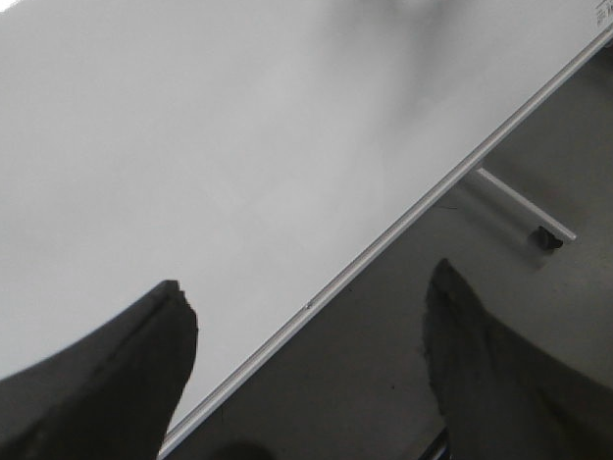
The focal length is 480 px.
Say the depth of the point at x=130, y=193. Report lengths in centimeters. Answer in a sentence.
The point at x=130, y=193 is at a depth of 35.6 cm.
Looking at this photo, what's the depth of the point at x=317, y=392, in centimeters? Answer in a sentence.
Along the camera's viewing axis, the point at x=317, y=392 is 113.1 cm out.
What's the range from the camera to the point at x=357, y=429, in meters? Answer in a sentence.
The point at x=357, y=429 sits 1.091 m from the camera.
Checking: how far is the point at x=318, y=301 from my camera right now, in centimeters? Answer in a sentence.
The distance between the lens and the point at x=318, y=301 is 49.2 cm.
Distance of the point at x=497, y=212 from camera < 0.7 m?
no
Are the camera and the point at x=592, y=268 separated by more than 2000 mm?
no
